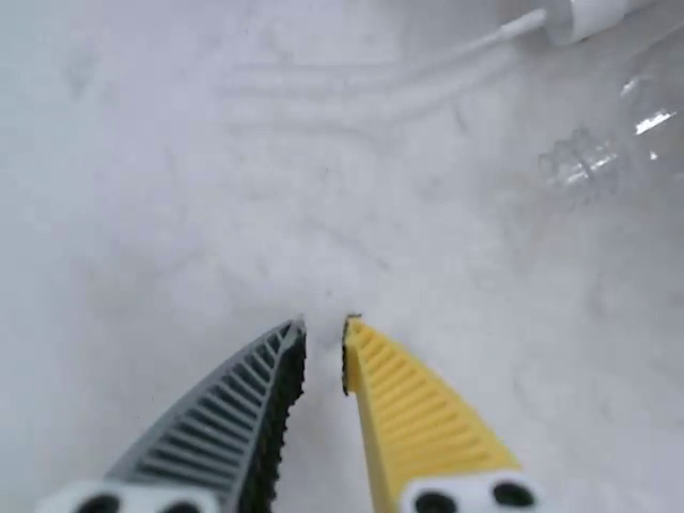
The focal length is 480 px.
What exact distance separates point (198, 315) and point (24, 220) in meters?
0.093

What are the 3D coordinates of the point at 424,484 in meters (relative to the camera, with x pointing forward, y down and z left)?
(0.076, 0.036, -0.013)

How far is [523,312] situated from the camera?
0.479 ft

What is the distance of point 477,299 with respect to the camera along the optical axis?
0.150 m

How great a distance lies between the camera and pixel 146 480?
76 millimetres

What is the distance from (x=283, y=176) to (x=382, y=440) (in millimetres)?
111

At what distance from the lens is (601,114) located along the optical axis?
0.504 ft

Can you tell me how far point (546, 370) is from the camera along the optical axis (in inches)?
5.55

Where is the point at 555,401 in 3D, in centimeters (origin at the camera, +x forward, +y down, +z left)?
(13.9, 4.1, -6.1)

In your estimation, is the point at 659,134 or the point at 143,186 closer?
the point at 659,134

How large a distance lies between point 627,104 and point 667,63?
1.8 cm

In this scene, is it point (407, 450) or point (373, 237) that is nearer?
point (407, 450)

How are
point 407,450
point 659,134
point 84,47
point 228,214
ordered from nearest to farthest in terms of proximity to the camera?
point 407,450, point 659,134, point 228,214, point 84,47

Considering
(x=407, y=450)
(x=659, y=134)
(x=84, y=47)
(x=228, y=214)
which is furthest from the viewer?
(x=84, y=47)

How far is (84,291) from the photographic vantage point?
0.610 ft

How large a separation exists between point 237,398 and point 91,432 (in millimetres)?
105

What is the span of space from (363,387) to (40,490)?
0.459ft

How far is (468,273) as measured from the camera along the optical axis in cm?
15.2

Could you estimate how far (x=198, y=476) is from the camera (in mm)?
79

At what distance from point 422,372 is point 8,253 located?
182 mm

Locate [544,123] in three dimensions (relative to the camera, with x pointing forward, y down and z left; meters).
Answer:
(0.157, -0.043, -0.065)

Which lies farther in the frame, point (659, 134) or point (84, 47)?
point (84, 47)

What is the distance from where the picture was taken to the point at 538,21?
0.165 metres
